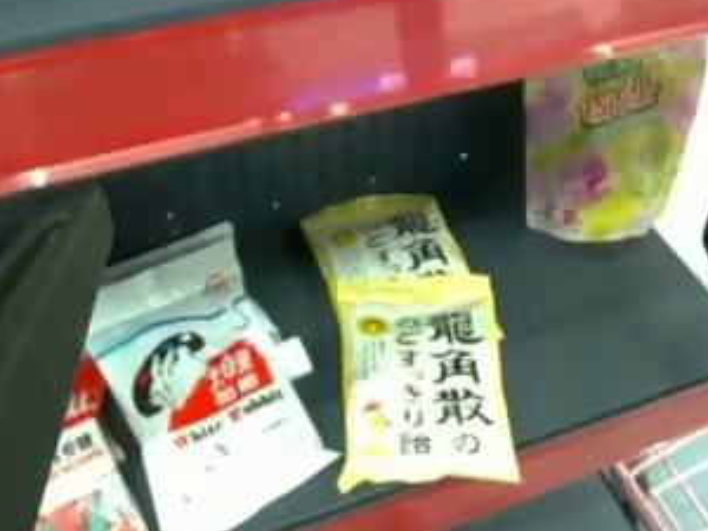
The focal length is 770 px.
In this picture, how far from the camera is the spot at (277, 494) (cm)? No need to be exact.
56 cm
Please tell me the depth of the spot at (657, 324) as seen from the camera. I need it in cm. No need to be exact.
68 cm
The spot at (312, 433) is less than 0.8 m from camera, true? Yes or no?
Yes
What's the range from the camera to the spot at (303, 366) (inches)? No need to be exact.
24 in
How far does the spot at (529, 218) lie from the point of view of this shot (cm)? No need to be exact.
74 cm
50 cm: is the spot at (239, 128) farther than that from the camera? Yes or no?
No
